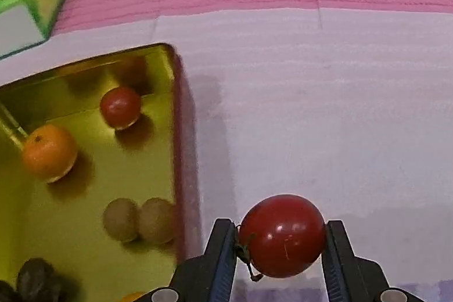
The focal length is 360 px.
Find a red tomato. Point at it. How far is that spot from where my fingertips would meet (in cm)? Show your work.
Where the fingertips would meet: pixel (275, 227), depth ≈ 13.1 cm
Red tomato: pixel (284, 236), depth ≈ 11.3 cm
Forward = object depth − fingertip depth = 11.3 − 13.1 = -1.8 cm
Right of the fingertips ≈ 0.3 cm
Down from the fingertips ≈ -0.2 cm
Total distance = √(forward² + right² + down²) = √((-1.8)² + 0.3² + (-0.2)²) = 1.8 cm
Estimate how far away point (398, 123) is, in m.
0.229
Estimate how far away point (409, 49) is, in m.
0.277
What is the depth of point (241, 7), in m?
0.326
